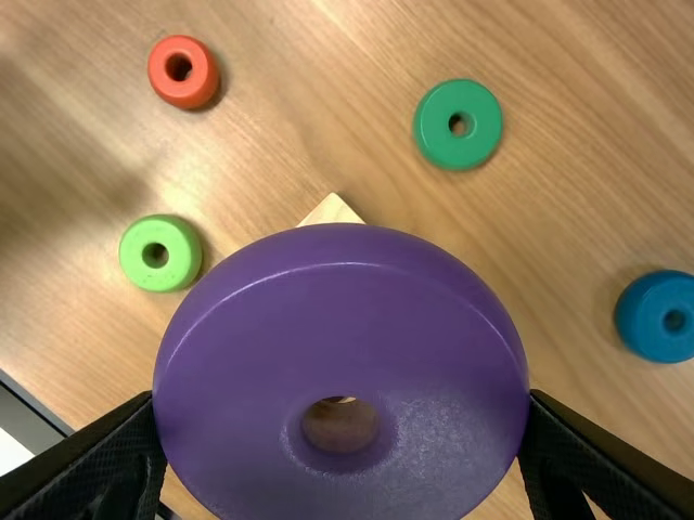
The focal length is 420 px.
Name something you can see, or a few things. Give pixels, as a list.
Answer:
- purple ring (339, 272)

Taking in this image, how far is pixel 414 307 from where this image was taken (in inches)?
2.84

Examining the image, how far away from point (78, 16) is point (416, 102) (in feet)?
0.76

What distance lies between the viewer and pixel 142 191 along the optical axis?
29.0cm

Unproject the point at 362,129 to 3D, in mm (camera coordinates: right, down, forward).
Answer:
(16, -91, 288)

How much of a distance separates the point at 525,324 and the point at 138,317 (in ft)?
0.93

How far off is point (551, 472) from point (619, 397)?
302 millimetres

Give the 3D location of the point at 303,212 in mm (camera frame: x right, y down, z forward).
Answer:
(-26, -34, 295)

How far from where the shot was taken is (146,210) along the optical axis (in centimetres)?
29.2

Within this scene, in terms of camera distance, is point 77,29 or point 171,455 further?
point 77,29

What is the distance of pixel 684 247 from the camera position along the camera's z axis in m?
0.30

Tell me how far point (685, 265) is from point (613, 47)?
0.17 metres

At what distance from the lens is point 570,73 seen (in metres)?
0.29

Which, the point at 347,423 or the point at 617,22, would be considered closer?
the point at 347,423

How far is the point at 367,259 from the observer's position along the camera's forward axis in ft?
0.23

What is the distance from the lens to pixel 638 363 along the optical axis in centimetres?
31.6

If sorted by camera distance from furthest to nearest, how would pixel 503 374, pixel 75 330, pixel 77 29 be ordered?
pixel 75 330 > pixel 77 29 > pixel 503 374

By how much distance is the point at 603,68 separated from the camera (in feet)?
0.94
